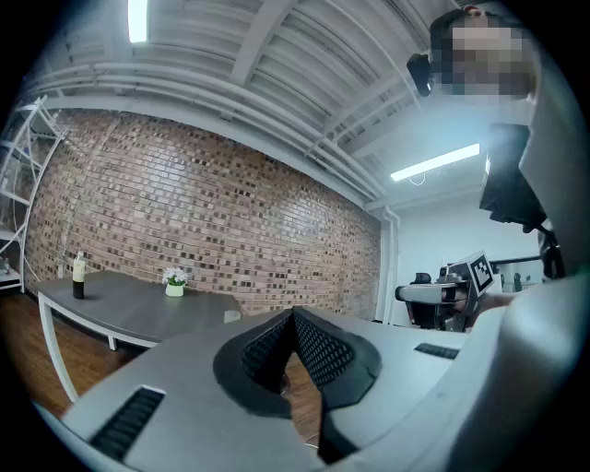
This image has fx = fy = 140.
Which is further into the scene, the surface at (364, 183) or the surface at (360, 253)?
surface at (360, 253)

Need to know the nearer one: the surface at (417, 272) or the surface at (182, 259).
surface at (182, 259)

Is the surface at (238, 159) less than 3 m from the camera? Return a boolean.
true

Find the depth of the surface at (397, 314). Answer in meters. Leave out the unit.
2.1

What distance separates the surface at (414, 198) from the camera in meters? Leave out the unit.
1.9

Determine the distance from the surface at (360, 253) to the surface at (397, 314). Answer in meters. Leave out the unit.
1.5

